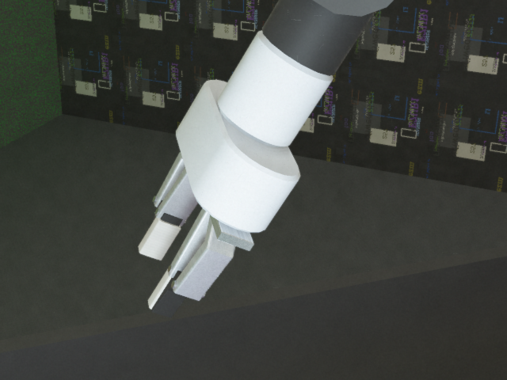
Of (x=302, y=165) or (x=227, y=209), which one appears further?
(x=302, y=165)

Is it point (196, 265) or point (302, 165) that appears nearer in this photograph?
point (196, 265)

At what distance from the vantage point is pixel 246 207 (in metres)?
0.478

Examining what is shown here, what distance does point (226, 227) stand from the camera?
18.98 inches

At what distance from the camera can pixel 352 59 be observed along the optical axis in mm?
3453

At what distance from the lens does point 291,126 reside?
495 mm

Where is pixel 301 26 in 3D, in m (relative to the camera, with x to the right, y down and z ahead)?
(0.026, -0.089, 0.467)

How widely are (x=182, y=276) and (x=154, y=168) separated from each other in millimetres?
3097

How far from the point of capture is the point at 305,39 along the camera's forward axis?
469 millimetres

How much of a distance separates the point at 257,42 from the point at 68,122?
366.1cm

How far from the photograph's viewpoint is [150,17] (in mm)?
3738

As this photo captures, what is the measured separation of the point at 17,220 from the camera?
3.134m

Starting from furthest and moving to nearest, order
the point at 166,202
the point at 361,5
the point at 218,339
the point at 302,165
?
1. the point at 302,165
2. the point at 218,339
3. the point at 166,202
4. the point at 361,5

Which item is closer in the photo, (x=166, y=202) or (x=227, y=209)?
(x=227, y=209)

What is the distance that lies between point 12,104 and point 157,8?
759 millimetres

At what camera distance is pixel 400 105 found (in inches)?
135.82

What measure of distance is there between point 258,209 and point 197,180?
0.040 m

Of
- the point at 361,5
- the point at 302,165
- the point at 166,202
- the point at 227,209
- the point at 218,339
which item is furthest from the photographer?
the point at 302,165

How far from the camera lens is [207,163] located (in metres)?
0.487

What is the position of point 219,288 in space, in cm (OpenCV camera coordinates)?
(-10.9, 31.3, 273.9)

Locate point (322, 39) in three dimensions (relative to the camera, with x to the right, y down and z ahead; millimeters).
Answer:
(38, -82, 469)

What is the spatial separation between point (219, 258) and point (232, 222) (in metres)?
0.026

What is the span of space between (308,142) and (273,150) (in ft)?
10.468
